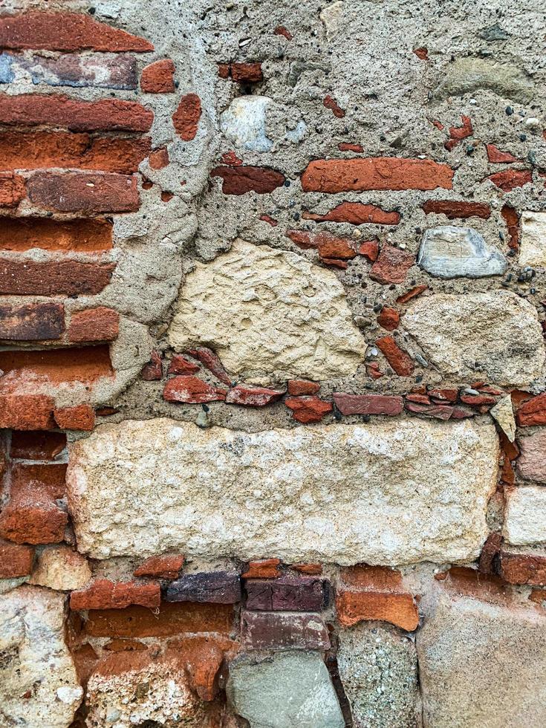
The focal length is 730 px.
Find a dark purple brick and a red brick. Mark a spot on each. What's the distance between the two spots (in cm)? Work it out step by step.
Dark purple brick: pixel (283, 631), depth ≈ 104.8 cm
Red brick: pixel (374, 174), depth ≈ 103.6 cm
Offset across the image ≈ 66.5 cm
Depth offset = 104.8 − 103.6 = 1.2 cm
Total distance = √(offset across the image² + depth offset²) = √(66.5² + 1.2²) = 66.5 cm
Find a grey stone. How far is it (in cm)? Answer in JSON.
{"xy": [458, 253], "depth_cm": 104.2}
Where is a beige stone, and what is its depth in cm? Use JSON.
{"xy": [284, 490], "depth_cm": 105.0}
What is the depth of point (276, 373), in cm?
105.8
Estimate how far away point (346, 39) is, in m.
1.025
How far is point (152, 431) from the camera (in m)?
1.041
